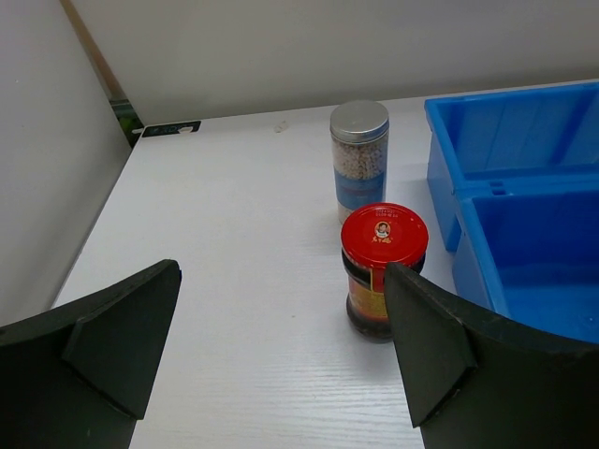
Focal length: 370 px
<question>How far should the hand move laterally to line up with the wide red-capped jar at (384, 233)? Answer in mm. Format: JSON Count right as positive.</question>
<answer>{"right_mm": 75}</answer>
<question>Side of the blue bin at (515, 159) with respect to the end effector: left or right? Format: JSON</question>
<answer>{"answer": "right"}</answer>
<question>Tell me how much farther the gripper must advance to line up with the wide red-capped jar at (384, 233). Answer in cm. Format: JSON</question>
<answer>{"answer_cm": 9.5}</answer>
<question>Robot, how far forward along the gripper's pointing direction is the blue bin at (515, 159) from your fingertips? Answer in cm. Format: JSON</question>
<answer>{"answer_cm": 28.6}</answer>
